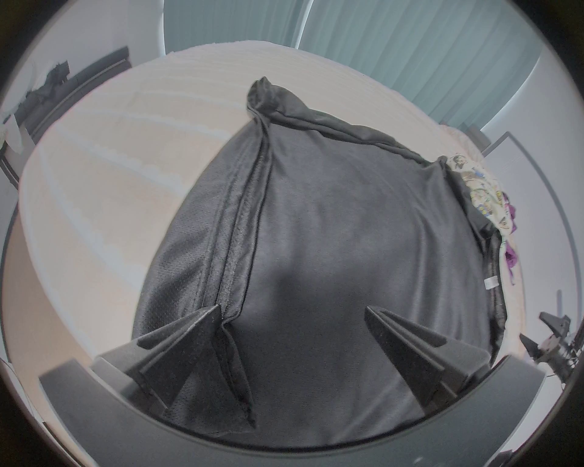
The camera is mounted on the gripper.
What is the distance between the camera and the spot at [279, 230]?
11.7 centimetres.

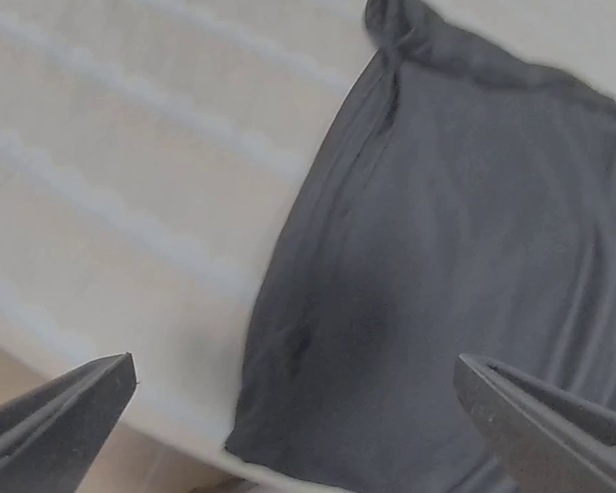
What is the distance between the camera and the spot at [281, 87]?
22.3 centimetres.

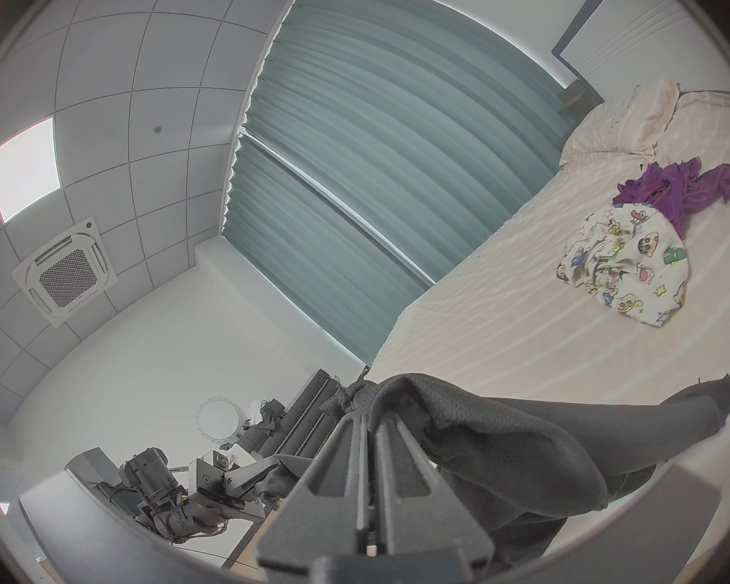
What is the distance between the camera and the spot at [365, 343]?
272.7 centimetres.

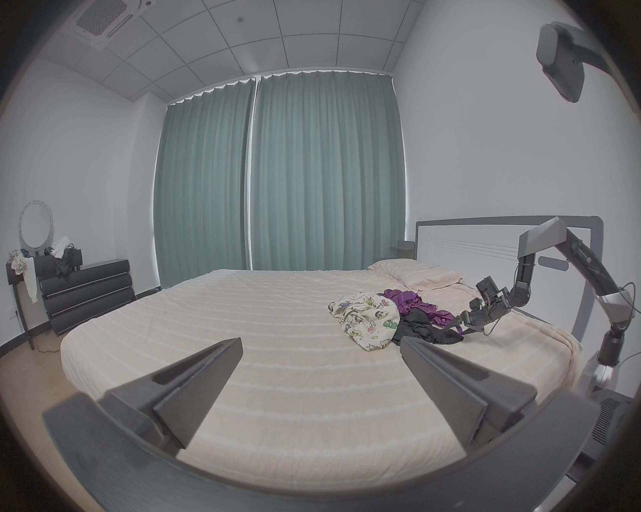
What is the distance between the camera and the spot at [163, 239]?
192.0 centimetres.

